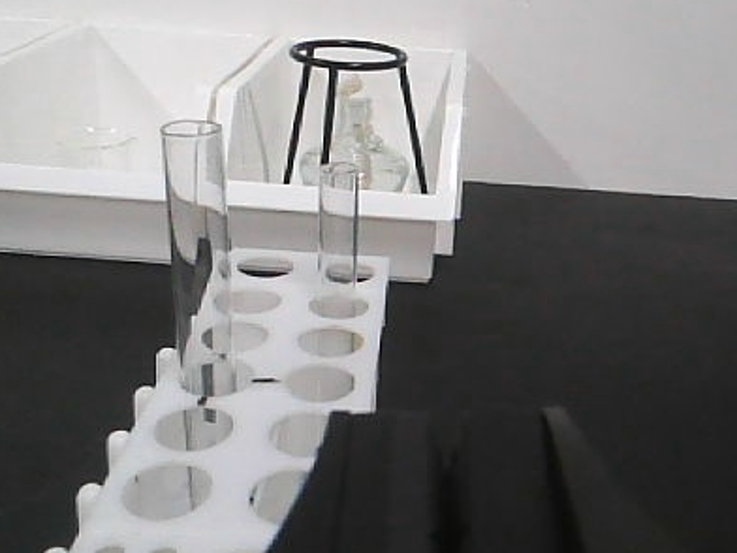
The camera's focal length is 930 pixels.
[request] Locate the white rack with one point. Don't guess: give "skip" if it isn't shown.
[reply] column 264, row 429
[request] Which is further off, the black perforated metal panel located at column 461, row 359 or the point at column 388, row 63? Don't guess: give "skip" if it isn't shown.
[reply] skip
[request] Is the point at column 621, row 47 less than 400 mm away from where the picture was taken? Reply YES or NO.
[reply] NO.
